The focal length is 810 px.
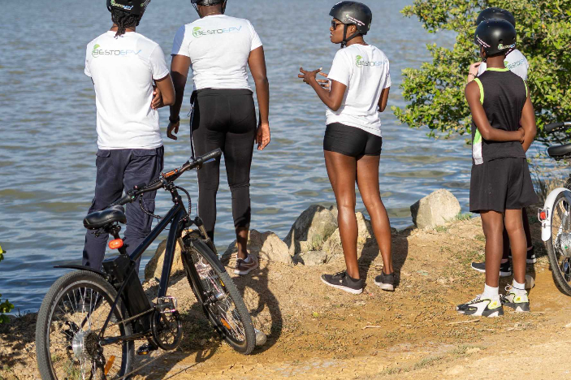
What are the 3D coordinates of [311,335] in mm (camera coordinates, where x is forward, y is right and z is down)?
(5866, 190, 1055)

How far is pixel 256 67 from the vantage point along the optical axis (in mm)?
6348

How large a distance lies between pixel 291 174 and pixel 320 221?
5.69m

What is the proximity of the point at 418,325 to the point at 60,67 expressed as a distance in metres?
25.5

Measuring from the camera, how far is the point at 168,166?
1402cm

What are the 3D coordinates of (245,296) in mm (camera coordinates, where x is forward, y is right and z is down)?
(6178, -300, 811)

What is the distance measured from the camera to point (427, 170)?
14285mm

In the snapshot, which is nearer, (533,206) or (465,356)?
(465,356)

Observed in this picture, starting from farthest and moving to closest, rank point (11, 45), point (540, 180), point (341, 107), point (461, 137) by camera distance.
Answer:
point (11, 45) → point (461, 137) → point (540, 180) → point (341, 107)

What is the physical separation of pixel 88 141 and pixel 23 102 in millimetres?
5710

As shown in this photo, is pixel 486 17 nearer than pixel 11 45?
Yes

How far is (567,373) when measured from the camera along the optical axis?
4.73 metres

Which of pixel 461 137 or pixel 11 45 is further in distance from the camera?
pixel 11 45

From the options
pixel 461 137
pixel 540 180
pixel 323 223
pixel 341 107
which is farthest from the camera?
pixel 461 137

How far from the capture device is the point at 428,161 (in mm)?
14952

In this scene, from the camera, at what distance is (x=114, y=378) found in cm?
478

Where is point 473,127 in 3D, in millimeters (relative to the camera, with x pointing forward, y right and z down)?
(6301, 1493, -498)

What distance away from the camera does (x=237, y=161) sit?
6.52m

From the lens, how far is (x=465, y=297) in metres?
6.58

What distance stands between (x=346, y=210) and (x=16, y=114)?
49.5 ft

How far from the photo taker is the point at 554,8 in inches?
370

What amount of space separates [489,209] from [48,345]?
327 cm

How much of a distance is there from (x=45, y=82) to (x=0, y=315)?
2138cm
